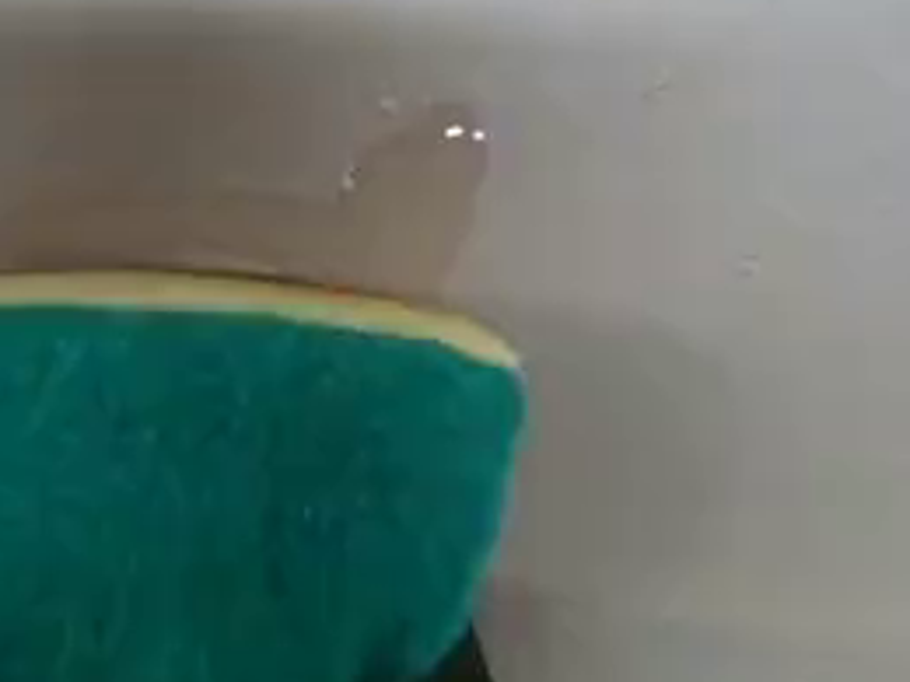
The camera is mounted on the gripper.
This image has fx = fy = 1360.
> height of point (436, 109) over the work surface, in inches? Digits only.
0
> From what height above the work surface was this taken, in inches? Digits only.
6
